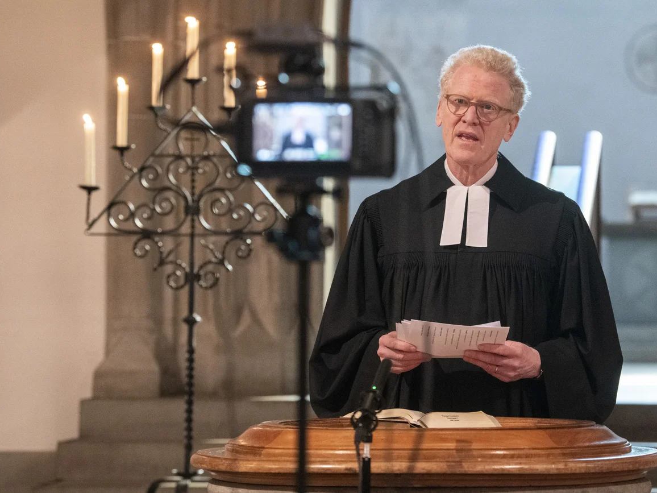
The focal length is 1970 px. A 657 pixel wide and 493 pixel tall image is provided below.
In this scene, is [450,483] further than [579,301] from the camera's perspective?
No

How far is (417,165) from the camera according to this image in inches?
135

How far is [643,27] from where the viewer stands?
3048 cm

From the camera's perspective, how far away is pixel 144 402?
11.6 meters

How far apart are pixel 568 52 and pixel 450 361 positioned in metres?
25.5

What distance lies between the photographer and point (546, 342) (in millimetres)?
5509

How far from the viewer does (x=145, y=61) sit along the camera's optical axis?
39.7ft

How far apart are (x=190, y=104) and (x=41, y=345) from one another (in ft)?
5.75

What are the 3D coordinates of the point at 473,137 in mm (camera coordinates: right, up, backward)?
(422, 317, -5717)

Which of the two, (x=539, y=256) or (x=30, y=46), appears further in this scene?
(x=30, y=46)

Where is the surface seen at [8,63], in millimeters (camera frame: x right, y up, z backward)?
(-2006, 1148, -12353)

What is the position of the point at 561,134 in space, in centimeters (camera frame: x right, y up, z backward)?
(358, 172, -3022)

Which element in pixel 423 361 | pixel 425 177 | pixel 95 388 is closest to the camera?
pixel 423 361

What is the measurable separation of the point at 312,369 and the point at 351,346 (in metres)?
0.17

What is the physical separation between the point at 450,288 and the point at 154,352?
6459 mm

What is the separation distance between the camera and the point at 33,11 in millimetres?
12313

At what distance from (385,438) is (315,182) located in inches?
44.2

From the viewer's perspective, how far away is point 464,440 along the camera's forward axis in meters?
4.03

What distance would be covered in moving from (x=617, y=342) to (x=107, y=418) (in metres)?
6.50

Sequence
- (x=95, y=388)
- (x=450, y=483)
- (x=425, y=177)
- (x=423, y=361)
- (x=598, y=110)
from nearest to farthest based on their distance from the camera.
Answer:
(x=450, y=483) < (x=423, y=361) < (x=425, y=177) < (x=95, y=388) < (x=598, y=110)

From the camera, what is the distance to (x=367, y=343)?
5.55m

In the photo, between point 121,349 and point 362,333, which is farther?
point 121,349

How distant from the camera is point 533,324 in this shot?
569 cm
